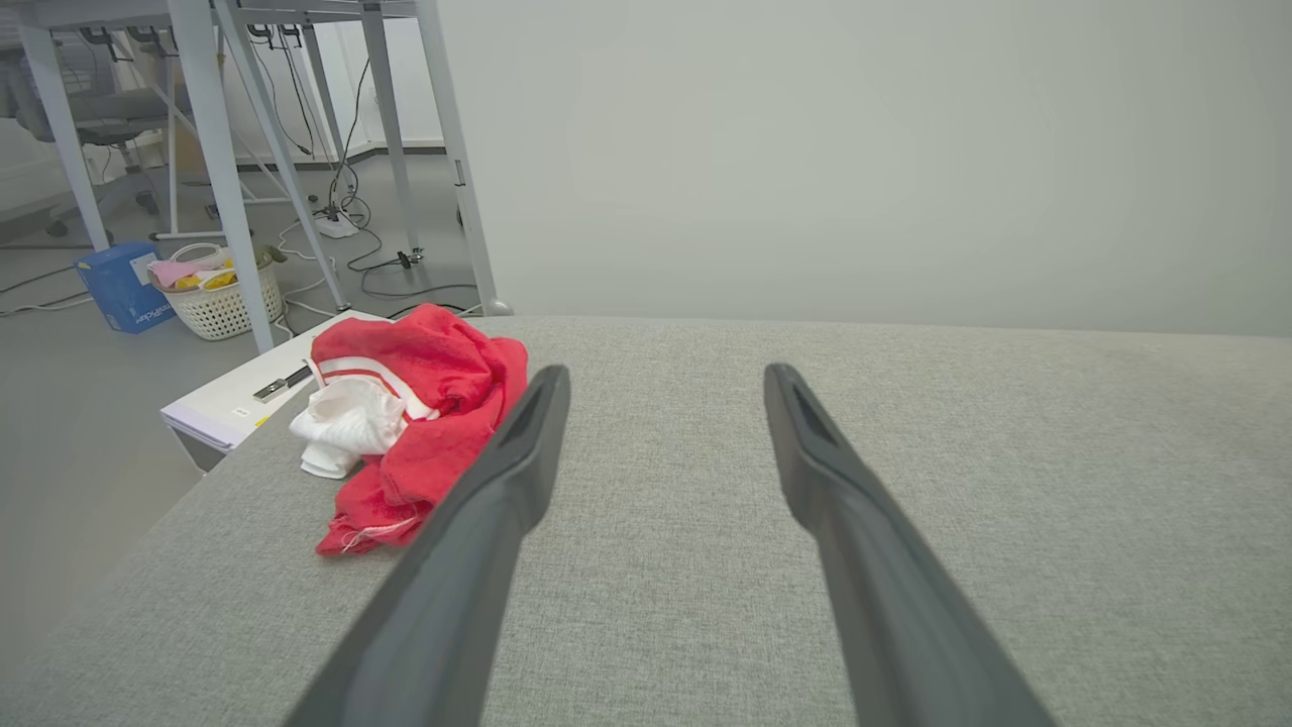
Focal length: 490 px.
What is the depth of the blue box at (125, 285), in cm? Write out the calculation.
Physical size ≈ 21.3 cm
Edge pixels: (112, 248), (141, 330)
Size in pixels = √((141 − 112)² + (330 − 248)²) = 87 px
Depth = focal length × physical size ÷ size in pixels = 490 × 21.3 ÷ 87 = 120.0 cm
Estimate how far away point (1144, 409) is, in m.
0.33
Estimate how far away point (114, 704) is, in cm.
20.2
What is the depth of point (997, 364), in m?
0.39
